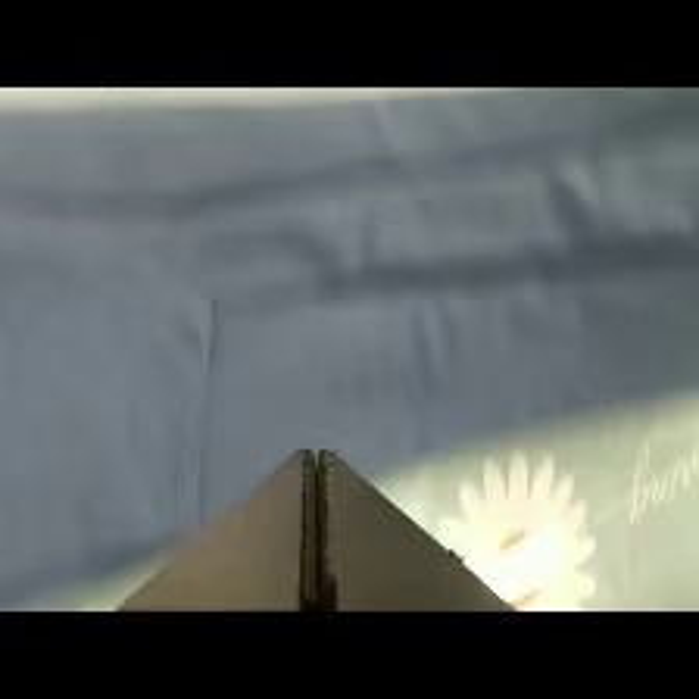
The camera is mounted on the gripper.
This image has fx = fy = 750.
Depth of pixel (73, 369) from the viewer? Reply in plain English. In this image, the depth of pixel (73, 369) is roughly 0.278 m.
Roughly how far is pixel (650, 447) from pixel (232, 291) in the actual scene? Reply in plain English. The 3D distance between pixel (650, 447) and pixel (232, 291) comes to 0.287 m.
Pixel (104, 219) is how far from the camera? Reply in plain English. The range from the camera to pixel (104, 219) is 0.285 m.
